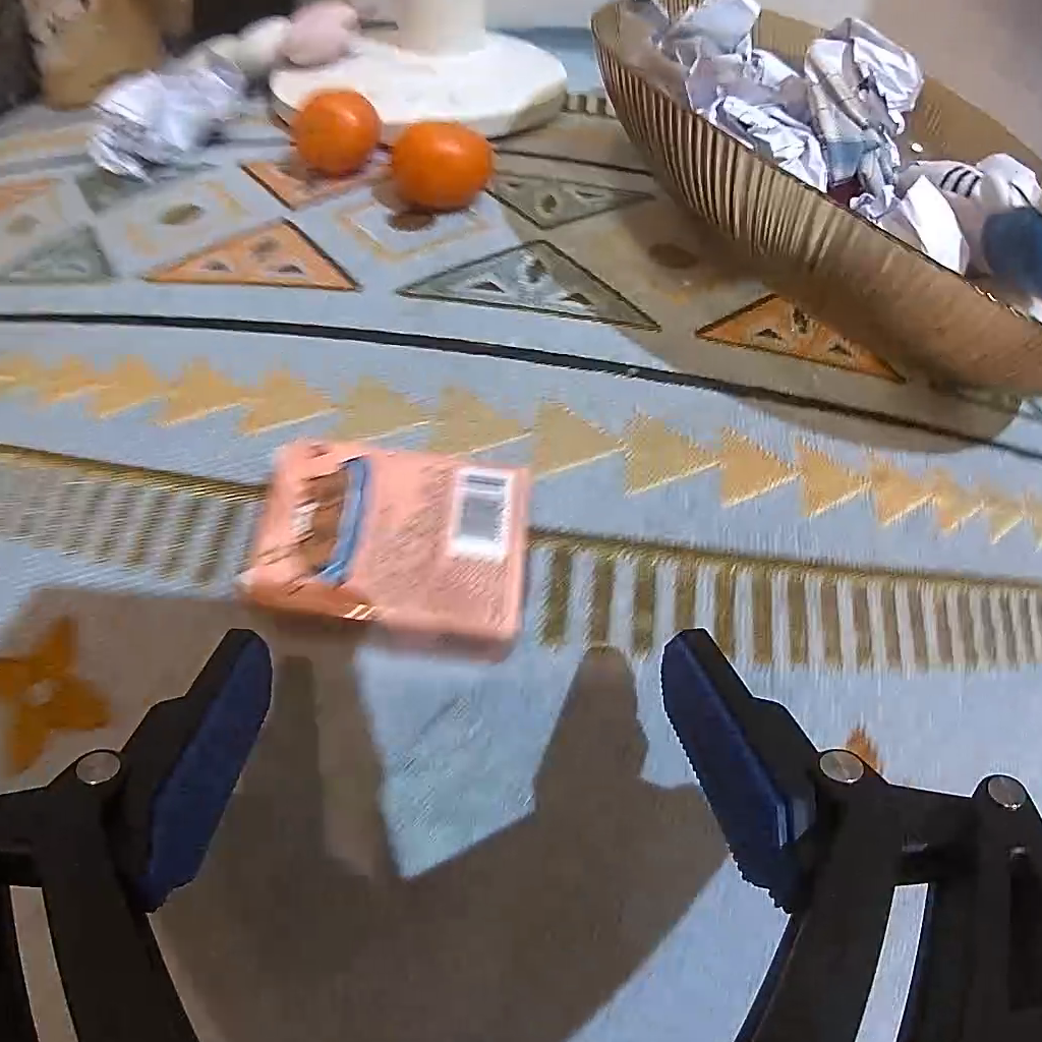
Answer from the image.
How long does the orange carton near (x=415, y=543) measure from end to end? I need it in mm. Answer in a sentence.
The length of the orange carton near (x=415, y=543) is about 56mm.

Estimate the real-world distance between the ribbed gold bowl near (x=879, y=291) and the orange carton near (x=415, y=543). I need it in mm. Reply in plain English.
Straight-line distance, the ribbed gold bowl near (x=879, y=291) to the orange carton near (x=415, y=543): 134mm.

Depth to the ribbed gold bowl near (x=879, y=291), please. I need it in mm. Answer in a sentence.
Relative to the camera, the ribbed gold bowl near (x=879, y=291) sits at a depth of 133mm.

